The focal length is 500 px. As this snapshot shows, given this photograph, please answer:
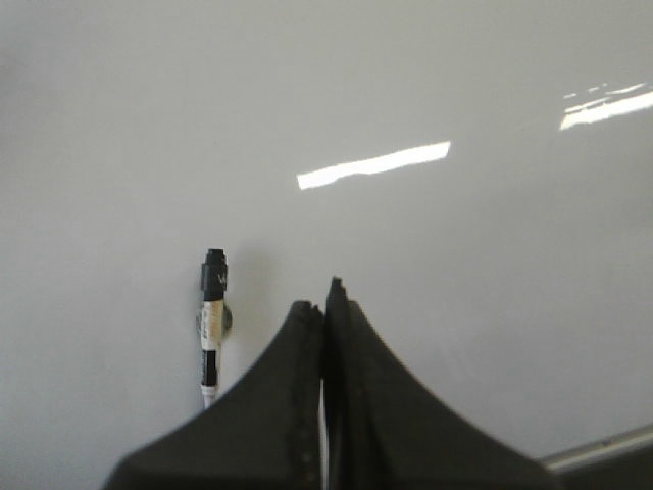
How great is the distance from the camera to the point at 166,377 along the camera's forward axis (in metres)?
0.433

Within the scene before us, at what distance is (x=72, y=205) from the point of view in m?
0.431

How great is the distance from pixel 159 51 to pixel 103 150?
0.323 ft

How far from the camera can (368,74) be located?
45.3 centimetres

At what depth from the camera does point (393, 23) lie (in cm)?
45.5

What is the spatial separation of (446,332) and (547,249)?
0.119 metres

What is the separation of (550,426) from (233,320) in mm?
300

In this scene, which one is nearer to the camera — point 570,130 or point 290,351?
point 290,351

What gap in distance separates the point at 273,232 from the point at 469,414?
0.239 meters

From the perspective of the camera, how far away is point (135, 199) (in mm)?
435

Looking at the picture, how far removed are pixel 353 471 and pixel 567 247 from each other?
0.442 metres

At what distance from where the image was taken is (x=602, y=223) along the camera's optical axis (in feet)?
1.514

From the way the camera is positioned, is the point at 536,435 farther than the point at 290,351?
Yes

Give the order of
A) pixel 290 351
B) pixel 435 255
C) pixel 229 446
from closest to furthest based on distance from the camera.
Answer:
pixel 229 446, pixel 290 351, pixel 435 255

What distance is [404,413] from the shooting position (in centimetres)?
7.2

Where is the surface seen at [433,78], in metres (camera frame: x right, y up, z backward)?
(0.096, 0.131, -0.457)

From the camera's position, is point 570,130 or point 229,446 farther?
point 570,130

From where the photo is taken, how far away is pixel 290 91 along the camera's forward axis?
447mm

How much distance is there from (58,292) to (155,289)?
0.080 metres

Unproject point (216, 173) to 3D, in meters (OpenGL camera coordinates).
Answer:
(-0.097, 0.043, -0.441)

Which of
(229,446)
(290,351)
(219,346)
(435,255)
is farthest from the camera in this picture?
(435,255)

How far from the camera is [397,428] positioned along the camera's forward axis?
6.8 cm

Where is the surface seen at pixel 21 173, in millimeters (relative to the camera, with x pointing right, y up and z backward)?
(-259, 42, -429)
